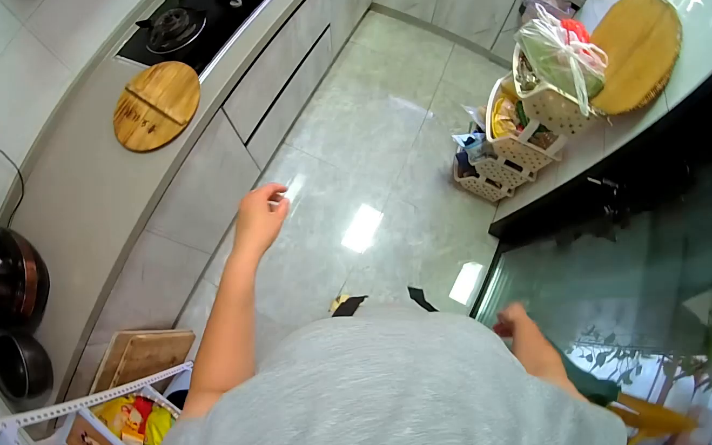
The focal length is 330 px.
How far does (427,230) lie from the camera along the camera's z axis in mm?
1537

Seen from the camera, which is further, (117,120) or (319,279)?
(319,279)

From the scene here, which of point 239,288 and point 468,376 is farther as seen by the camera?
point 239,288

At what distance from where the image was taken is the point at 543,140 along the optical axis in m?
1.119

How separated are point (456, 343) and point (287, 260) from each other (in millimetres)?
1235

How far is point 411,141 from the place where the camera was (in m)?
1.649

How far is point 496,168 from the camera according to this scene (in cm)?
128.7

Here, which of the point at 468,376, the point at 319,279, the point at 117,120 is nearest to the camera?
the point at 468,376

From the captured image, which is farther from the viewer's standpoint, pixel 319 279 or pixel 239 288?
pixel 319 279

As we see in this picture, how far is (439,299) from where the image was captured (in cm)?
155.8

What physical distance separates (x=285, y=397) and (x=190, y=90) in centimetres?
85.4

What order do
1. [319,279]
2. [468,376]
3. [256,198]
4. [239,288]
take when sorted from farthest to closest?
[319,279], [256,198], [239,288], [468,376]

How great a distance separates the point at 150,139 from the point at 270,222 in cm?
54.6

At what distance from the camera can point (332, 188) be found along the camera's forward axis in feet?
5.125

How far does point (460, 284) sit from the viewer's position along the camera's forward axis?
3.542 meters

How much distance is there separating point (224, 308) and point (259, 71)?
2.815 ft

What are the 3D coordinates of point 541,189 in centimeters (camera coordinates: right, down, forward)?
(78.9, -11.9, 123.9)

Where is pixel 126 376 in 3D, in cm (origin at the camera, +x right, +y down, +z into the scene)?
(-79.1, 58.8, 89.2)

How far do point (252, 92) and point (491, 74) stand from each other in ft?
4.827

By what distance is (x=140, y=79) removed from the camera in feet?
2.545

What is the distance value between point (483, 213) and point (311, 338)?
1.469 m

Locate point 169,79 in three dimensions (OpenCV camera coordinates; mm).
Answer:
(-533, -419, 789)

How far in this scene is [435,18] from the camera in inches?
64.13
